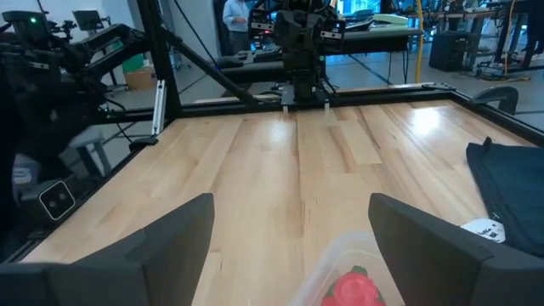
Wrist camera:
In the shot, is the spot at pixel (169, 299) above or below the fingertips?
Below.
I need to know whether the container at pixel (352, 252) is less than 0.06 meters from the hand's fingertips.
No.
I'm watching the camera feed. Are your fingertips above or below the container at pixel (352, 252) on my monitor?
Above.
